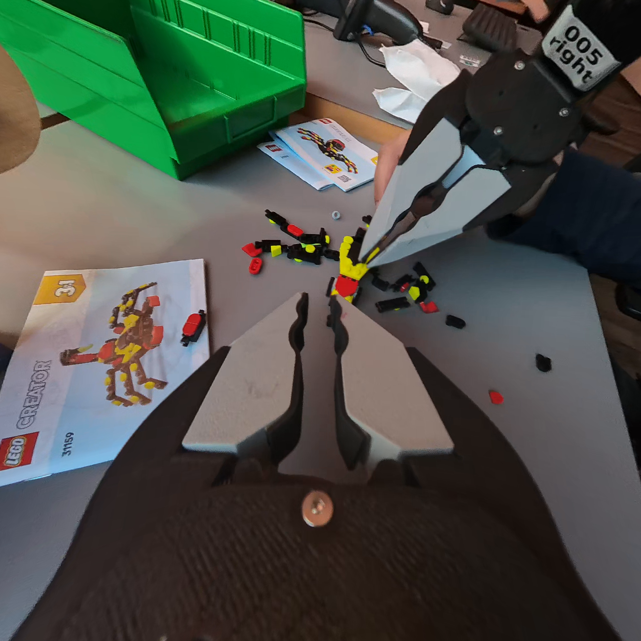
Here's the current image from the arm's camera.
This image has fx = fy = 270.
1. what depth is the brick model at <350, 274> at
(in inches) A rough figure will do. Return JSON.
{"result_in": 8}
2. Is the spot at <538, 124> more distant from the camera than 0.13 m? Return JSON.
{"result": true}
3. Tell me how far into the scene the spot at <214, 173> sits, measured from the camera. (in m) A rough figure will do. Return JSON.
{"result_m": 0.28}
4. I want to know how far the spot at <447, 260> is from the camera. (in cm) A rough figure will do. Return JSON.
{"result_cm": 27}
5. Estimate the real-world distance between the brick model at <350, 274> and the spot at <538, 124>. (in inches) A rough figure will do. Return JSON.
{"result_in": 6}
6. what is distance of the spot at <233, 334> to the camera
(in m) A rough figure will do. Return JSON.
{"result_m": 0.19}
